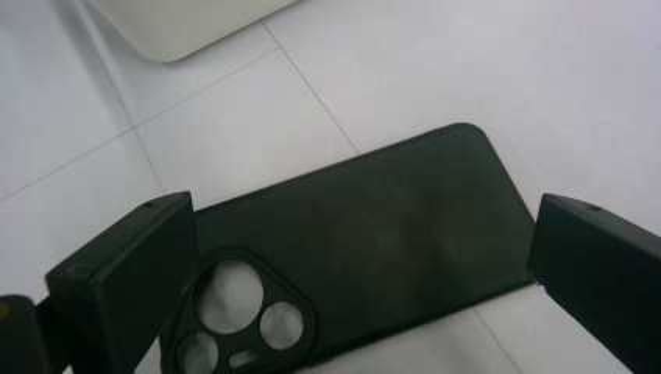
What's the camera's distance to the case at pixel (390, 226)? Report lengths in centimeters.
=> Somewhere near 14.5 centimeters.
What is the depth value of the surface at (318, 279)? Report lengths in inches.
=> 5.5 inches.
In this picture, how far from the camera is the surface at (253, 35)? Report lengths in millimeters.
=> It's roughly 196 millimeters from the lens.
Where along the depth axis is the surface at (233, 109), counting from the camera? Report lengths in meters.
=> It's about 0.181 meters away.
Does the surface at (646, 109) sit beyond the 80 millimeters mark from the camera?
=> Yes.
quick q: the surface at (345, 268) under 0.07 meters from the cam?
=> No.
